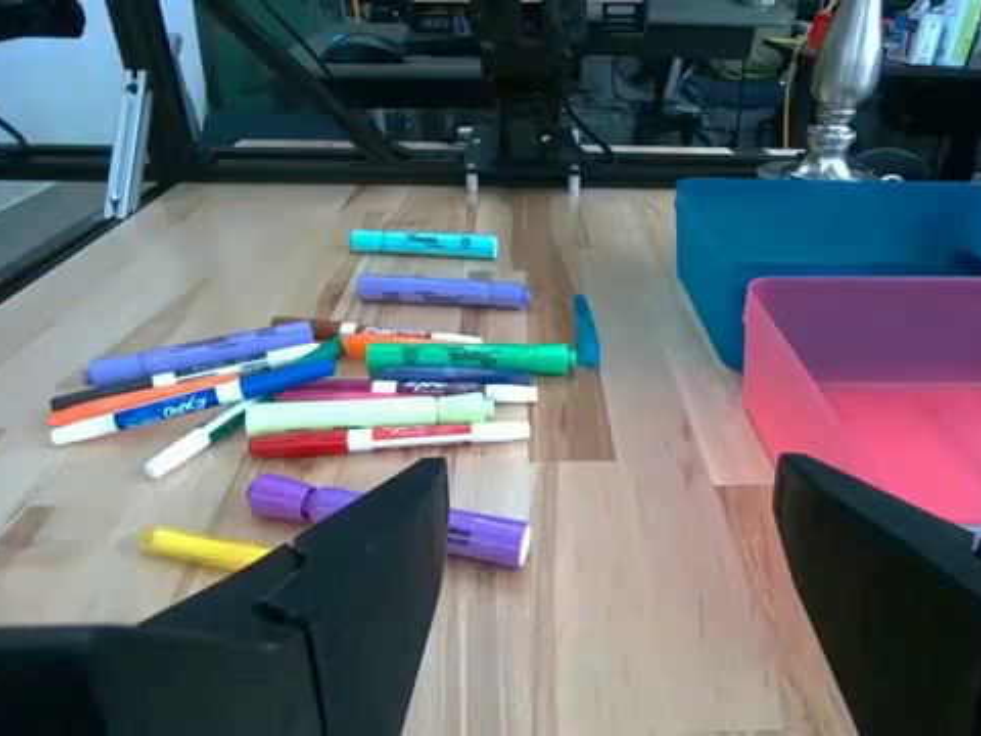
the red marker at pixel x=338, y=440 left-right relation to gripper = left
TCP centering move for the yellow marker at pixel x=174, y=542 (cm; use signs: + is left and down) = [16.7, 10.5]
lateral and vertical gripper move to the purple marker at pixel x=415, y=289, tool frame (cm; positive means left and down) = [11.1, 5.5]
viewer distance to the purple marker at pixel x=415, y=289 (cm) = 46.1
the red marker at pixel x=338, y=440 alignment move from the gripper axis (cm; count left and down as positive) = [11.9, 9.1]
